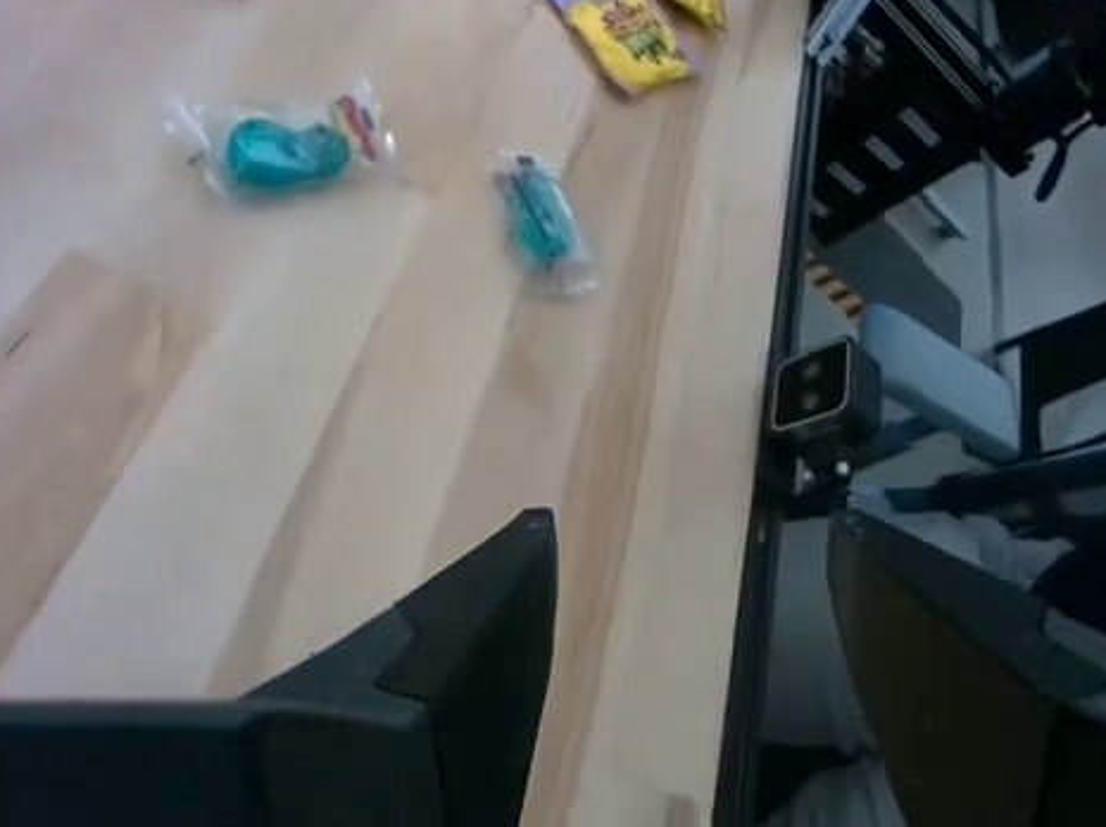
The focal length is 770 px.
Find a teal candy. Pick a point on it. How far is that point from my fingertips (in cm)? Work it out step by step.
Where the fingertips would meet: pixel (696, 541), depth ≈ 11.0 cm
Teal candy: pixel (281, 160), depth ≈ 26.1 cm
Ahead = object depth − fingertip depth = 26.1 − 11.0 = 15.1 cm
Right of the fingertips ≈ -12.7 cm
Down from the fingertips ≈ -10.3 cm
Distance = √(ahead² + right² + down²) = √(15.1² + (-12.7)² + (-10.3)²) = 22.3 cm
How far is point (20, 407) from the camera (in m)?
0.20
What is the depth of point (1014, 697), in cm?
6.4
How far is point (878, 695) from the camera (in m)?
0.09
